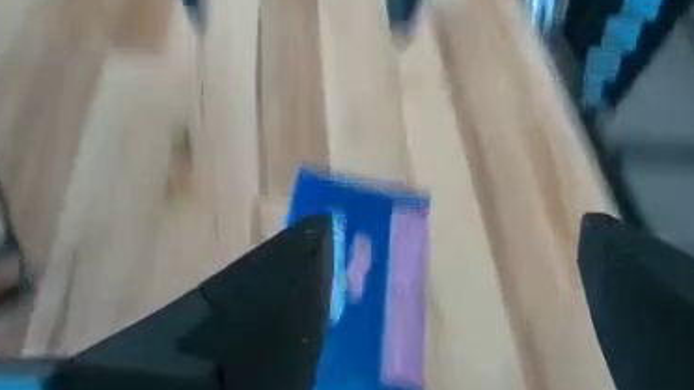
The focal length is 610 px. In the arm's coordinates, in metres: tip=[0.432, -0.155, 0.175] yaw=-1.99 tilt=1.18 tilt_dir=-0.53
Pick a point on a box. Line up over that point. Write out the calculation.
Box: pixel (362, 286)
Spot straight below the gripper: (392, 381)
Error right in the picture ≈ -0.010 m
Error up in the picture ≈ 0.024 m
Picture right, in the arm's axes = (cos(yaw), sin(yaw)) = (cos(-1.99), sin(-1.99)) = (-0.407, -0.913)
Picture up, in the arm's axes = (-sin(yaw), cos(yaw)) = (0.913, -0.407)
Move = error right × picture right + error up × picture up = -0.010 × (-0.407, -0.913) + 0.024 × (0.913, -0.407) = (0.026, -0.001) m
Goal = tip + move = (0.432, -0.155) + (0.026, -0.001) = (0.458, -0.156) m
Length of the move = √(0.026² + (-0.001)²) = 0.026 m
Lined up already (within 0.02 m)? 0.026 ≥ 0.02, so no
